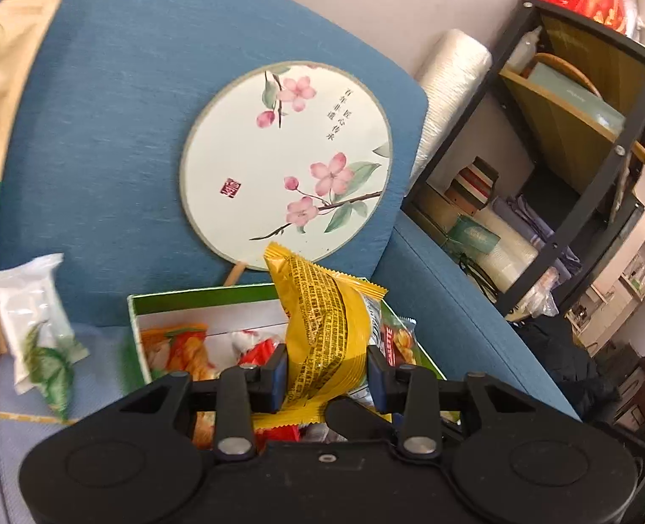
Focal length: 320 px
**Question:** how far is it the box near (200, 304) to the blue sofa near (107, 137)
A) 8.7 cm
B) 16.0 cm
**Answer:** B) 16.0 cm

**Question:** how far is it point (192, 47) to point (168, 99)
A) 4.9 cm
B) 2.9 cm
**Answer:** A) 4.9 cm

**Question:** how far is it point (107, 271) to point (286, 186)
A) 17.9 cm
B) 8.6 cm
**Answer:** A) 17.9 cm

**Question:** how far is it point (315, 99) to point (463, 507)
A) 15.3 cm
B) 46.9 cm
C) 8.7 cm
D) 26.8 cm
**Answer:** D) 26.8 cm

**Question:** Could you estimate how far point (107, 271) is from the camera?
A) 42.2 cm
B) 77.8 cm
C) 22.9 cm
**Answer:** C) 22.9 cm

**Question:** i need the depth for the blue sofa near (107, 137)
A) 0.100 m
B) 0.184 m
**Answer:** B) 0.184 m

